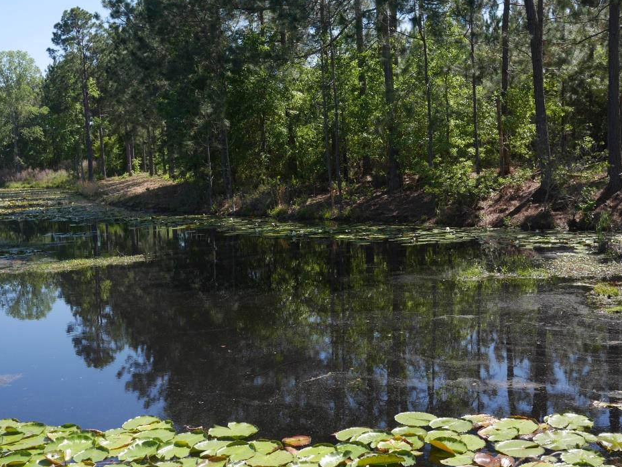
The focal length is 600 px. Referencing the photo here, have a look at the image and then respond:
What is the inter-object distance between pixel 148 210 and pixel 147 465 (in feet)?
85.6

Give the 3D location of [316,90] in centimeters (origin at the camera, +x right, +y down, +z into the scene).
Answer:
(20, -563, 2383)

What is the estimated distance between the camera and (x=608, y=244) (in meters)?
11.6

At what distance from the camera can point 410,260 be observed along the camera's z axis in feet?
39.4

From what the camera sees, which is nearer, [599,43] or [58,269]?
[58,269]

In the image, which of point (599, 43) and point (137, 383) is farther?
point (599, 43)

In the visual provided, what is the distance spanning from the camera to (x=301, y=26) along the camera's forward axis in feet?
62.2

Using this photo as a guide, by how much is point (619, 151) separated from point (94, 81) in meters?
35.4

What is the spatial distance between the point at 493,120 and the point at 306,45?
24.0 feet

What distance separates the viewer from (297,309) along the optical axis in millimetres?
8498

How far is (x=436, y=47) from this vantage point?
21.4 meters

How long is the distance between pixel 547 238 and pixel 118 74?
25.7 m

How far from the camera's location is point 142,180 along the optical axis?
3973cm

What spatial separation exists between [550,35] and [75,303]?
16.7 m

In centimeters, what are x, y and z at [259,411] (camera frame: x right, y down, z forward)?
(-42, 147, 497)

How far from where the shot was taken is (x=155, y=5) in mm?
23294

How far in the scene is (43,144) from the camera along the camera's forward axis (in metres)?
61.3

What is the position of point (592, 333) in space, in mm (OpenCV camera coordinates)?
(3103, 1100, 6584)

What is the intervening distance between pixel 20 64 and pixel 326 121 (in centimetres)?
5385

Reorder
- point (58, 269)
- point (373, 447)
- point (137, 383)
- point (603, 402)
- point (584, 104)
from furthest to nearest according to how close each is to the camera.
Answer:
point (584, 104) > point (58, 269) > point (137, 383) > point (603, 402) > point (373, 447)

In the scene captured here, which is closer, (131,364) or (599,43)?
(131,364)

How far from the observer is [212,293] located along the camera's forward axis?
32.2 ft

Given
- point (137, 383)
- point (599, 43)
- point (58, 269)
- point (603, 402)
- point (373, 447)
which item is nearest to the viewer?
point (373, 447)
